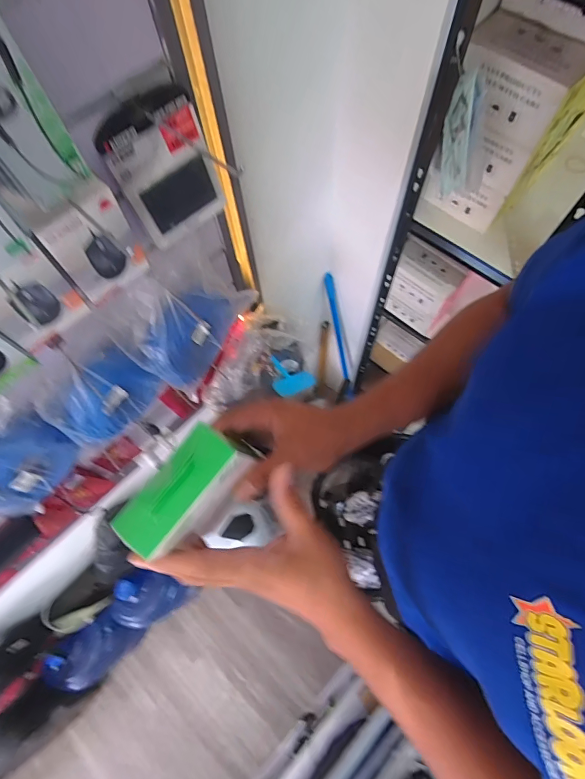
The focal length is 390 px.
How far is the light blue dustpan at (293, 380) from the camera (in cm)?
117.6
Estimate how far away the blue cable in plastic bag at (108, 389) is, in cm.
65.7
